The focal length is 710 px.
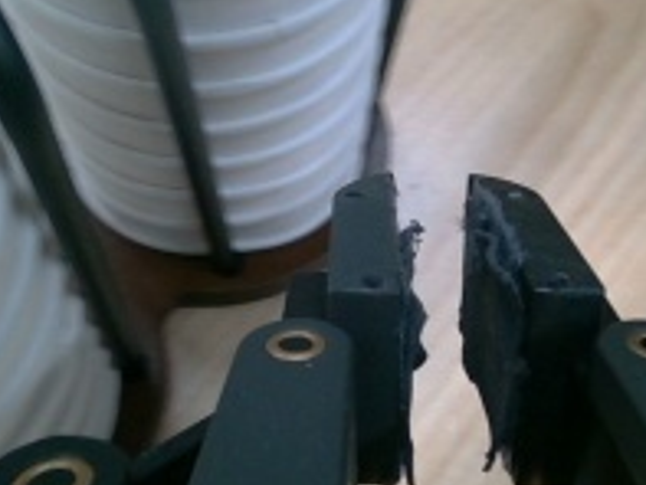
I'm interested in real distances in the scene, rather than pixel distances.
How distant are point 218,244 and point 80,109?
4.8cm

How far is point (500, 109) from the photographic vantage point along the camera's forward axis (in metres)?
0.25

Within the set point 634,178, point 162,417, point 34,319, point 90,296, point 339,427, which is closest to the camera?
point 339,427

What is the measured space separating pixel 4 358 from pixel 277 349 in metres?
0.06

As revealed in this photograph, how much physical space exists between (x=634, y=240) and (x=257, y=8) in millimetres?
156

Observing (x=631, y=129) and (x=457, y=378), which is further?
(x=631, y=129)

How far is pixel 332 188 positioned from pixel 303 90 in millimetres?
51

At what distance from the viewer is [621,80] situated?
25.7 cm

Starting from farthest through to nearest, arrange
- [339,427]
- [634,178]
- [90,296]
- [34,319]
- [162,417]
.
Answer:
[634,178], [162,417], [90,296], [34,319], [339,427]

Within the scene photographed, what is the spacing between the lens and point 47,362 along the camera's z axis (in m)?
0.13

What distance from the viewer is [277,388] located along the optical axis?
2.69 inches

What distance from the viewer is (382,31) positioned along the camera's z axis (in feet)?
0.62

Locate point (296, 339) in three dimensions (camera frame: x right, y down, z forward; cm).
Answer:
(-0.3, 1.0, 7.6)

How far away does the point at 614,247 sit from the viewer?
0.735 ft

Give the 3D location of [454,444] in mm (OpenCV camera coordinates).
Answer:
(36, 55, 193)

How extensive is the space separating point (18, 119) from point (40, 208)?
0.02 m

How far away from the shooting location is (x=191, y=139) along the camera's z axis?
14.3cm

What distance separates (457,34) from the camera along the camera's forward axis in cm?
26.4

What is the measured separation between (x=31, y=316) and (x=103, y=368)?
1.87 inches

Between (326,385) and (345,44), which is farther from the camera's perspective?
(345,44)

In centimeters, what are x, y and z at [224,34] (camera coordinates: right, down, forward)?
(-1.7, -3.7, 12.7)

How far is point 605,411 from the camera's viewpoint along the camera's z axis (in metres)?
0.07

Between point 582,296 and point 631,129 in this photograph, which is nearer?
point 582,296
